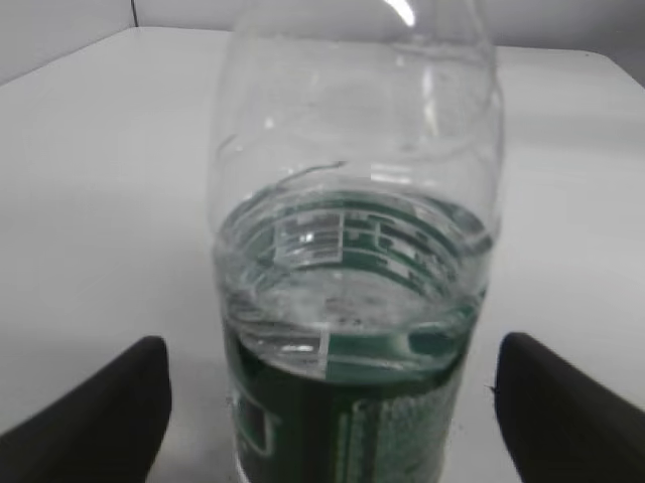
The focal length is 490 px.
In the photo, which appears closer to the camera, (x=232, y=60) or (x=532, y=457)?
(x=532, y=457)

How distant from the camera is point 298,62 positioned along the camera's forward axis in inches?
19.12

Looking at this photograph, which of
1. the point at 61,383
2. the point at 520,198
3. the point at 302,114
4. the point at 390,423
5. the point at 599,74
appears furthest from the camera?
the point at 599,74

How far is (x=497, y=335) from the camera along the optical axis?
8.26 inches

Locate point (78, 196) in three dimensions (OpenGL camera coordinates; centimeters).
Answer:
(-14.5, 1.7, -29.7)

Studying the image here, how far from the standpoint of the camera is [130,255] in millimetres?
252

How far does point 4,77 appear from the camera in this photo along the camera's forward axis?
453 millimetres

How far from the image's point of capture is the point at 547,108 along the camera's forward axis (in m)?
0.422

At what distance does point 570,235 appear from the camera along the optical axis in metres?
0.270

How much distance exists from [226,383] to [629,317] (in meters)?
0.175

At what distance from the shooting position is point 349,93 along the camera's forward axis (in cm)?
43.3

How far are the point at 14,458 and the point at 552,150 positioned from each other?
36.4cm

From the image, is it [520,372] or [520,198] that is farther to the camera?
[520,198]

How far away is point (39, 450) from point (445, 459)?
0.130 meters

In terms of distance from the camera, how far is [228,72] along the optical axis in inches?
19.06

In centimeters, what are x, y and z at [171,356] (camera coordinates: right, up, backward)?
(-6.0, -5.3, -19.8)

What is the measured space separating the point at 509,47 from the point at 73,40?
485 millimetres
